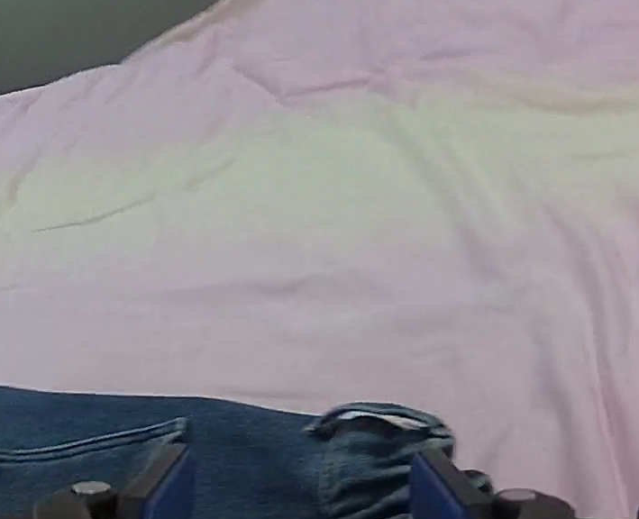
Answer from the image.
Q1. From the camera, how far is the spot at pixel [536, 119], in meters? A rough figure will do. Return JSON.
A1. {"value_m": 0.56}

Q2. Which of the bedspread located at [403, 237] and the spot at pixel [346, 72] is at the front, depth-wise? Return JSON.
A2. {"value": "bedspread located at [403, 237]"}

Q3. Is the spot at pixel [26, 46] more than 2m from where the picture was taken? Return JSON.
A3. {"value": false}

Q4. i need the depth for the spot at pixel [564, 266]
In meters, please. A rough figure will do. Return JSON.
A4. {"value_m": 0.40}

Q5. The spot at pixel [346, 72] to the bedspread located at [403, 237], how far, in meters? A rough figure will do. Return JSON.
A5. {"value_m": 0.32}

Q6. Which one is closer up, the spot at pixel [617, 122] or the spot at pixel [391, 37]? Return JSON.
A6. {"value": "spot at pixel [617, 122]"}

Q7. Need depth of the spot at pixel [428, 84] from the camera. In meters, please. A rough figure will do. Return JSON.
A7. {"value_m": 0.65}

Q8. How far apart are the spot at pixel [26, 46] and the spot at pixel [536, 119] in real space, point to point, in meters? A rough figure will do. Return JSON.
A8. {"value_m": 1.00}

